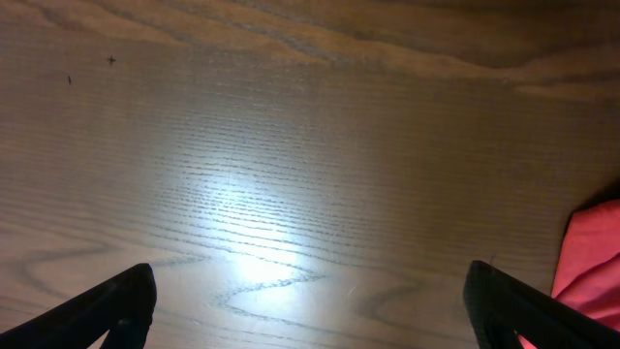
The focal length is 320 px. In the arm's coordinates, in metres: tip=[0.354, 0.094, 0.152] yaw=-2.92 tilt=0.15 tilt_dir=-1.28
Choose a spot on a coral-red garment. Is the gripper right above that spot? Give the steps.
Coral-red garment: at (586, 281)
Spot straight below the gripper: (310, 160)
Gap right in the image ≈ 0.241 m
Gap up in the image ≈ -0.105 m
Image right, in the arm's axes = (cos(yaw), sin(yaw)) = (cos(-2.92), sin(-2.92)) = (-0.976, -0.220)
Image up, in the arm's axes = (-sin(yaw), cos(yaw)) = (0.220, -0.976)
Move = gap right · image right + gap up · image up = 0.241 · (-0.976, -0.220) + (-0.105) · (0.220, -0.976) = (-0.258, 0.049) m
New position = tip + move = (0.354, 0.094) + (-0.258, 0.049) = (0.096, 0.143) m
Distance to move = √((-0.258)² + 0.049²) = 0.263 m
Lined up (within 0.02 m)? 0.263 ≥ 0.02, so no
